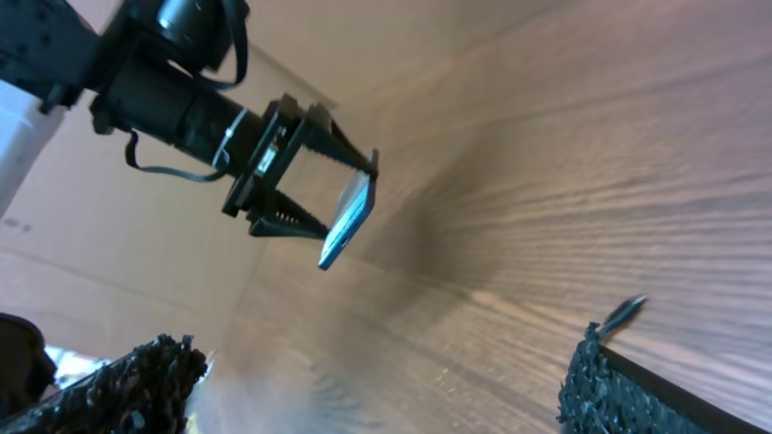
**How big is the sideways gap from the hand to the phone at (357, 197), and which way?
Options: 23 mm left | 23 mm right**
23 mm left

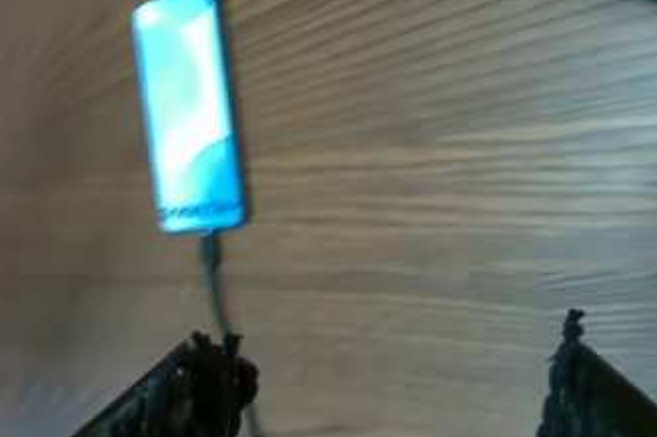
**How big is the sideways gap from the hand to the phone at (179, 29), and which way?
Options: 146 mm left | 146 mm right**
146 mm left

